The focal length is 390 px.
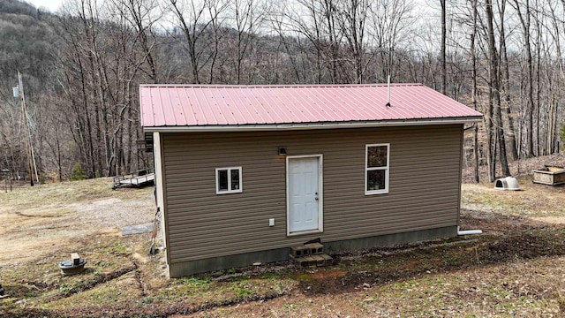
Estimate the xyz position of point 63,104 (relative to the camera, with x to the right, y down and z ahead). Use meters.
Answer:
(-16.90, -4.18, 29.92)

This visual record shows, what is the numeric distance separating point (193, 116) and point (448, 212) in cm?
631

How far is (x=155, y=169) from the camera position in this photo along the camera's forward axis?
408 inches

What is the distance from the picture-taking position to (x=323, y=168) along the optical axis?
816 centimetres

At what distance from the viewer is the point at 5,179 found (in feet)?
82.1

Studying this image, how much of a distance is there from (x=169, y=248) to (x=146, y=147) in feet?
18.3

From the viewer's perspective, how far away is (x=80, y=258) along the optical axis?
867 cm

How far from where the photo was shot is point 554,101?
2523 cm

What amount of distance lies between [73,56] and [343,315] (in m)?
25.8

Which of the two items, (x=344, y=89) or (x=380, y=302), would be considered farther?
(x=344, y=89)

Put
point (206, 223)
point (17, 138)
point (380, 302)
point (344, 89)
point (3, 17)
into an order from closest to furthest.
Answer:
point (380, 302) < point (206, 223) < point (344, 89) < point (17, 138) < point (3, 17)

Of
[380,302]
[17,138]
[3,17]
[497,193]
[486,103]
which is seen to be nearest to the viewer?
[380,302]

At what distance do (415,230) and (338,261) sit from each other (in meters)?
2.27

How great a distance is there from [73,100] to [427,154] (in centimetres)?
2581

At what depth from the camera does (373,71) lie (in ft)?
82.0

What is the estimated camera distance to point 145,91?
850 centimetres

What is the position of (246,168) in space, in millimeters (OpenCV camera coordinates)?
(-699, 181, 7598)

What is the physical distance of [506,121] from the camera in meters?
21.0

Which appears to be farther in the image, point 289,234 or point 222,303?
point 289,234

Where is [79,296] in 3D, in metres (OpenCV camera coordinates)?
(-3.50, 2.37, 6.71)

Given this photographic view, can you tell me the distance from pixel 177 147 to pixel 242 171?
131cm

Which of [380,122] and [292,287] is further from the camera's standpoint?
[380,122]

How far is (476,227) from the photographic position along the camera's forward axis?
10.1m
